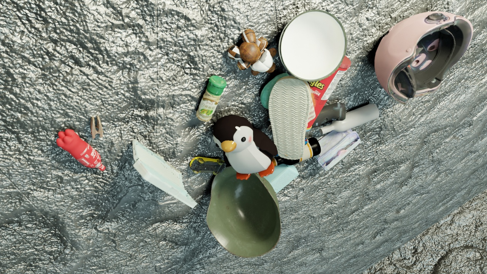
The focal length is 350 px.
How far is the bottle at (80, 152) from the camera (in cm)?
77.8
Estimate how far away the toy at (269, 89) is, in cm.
90.3
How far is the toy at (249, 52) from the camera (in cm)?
78.2
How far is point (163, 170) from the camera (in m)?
0.841
